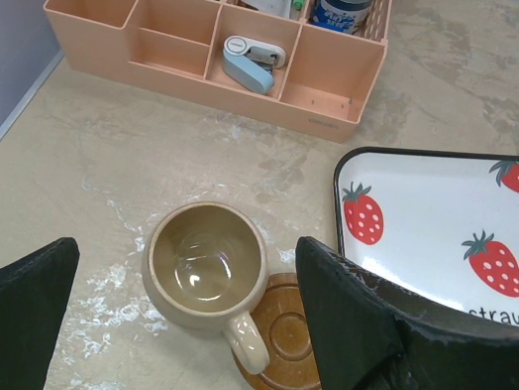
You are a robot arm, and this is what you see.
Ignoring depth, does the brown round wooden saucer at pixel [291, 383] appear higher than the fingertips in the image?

No

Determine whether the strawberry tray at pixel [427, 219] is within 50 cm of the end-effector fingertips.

Yes

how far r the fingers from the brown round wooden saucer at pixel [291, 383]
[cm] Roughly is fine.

24 cm

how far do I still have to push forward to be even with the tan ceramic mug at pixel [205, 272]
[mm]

95 mm

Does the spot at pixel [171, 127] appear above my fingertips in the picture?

Yes

